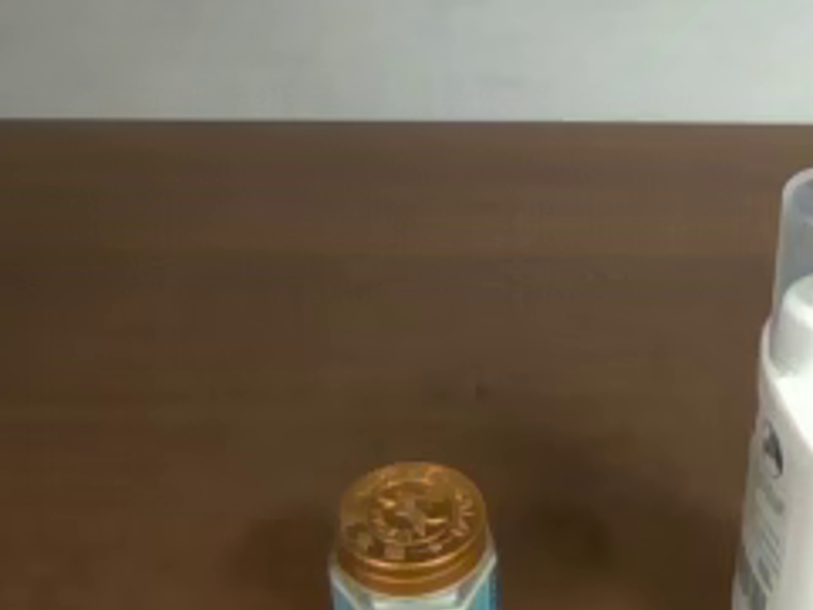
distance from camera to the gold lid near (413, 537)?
About 27.3 centimeters from the camera.
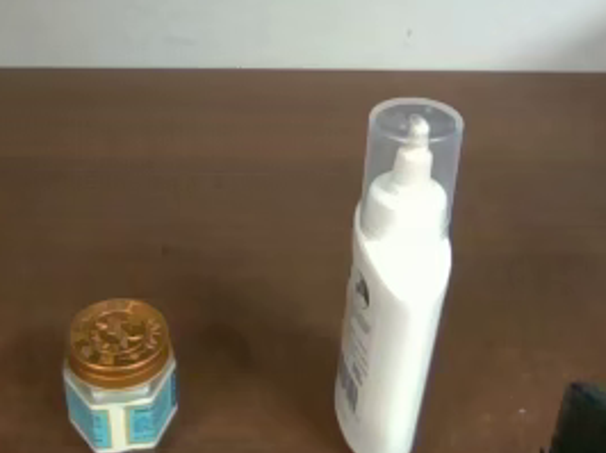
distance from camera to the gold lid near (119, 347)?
About 27.4 centimeters from the camera.
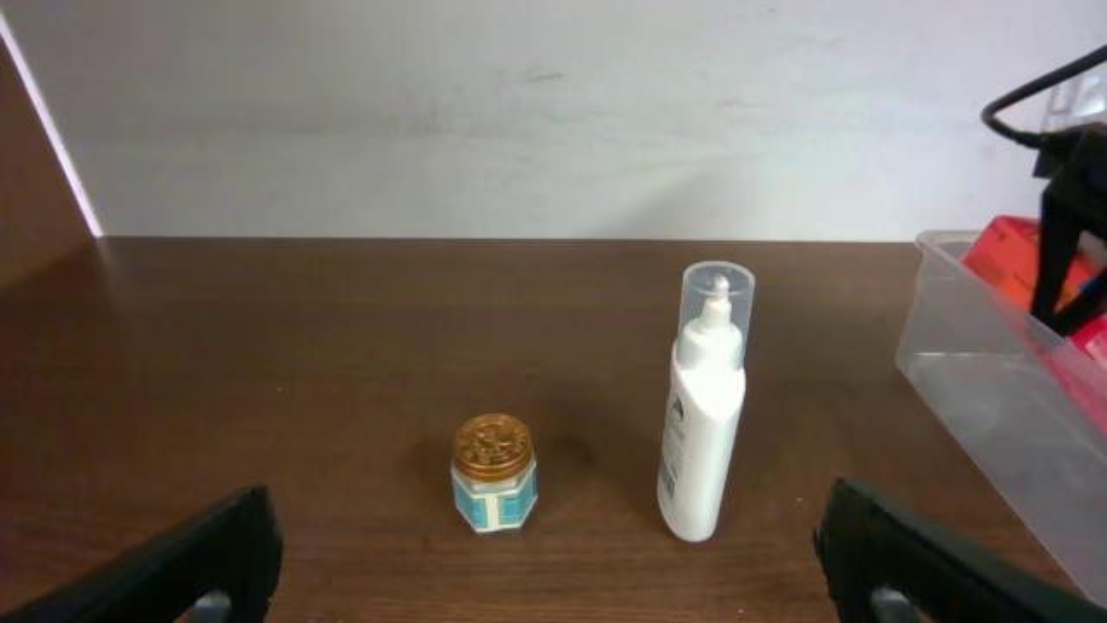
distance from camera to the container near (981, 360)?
About 32.8 centimeters from the camera.
